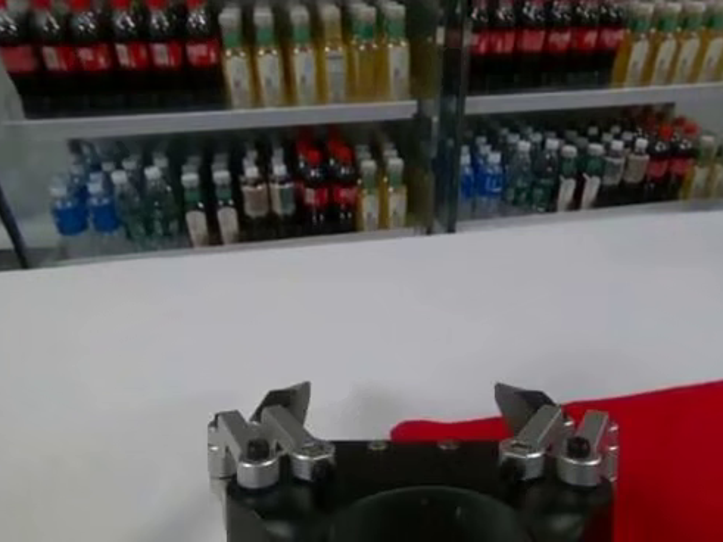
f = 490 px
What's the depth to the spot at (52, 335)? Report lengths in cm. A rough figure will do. 32
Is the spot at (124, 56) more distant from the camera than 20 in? yes
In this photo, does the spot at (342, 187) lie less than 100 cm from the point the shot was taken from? no
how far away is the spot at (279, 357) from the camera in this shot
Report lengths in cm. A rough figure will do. 30
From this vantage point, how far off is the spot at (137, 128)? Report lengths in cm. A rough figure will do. 104
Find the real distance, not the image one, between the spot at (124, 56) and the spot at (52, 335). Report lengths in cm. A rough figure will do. 86
